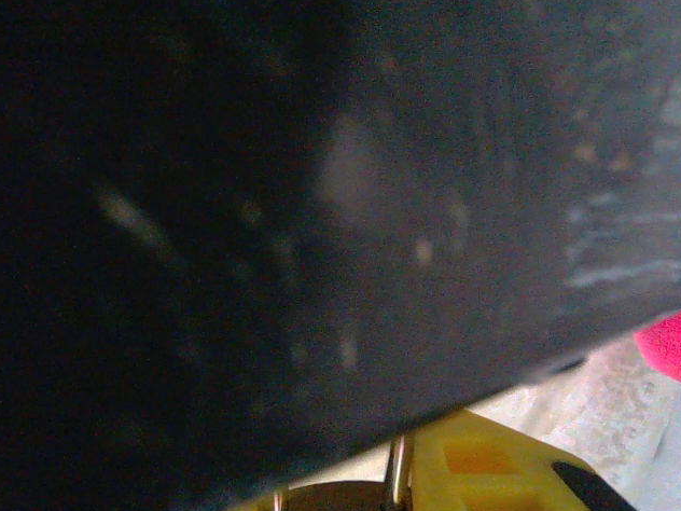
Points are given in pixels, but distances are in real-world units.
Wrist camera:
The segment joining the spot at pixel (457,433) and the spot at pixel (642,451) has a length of 18.0 inches.
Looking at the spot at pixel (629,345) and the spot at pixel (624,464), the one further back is the spot at pixel (624,464).
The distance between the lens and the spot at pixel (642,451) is 16.0 inches.
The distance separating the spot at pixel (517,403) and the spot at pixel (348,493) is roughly 6.6 inches.
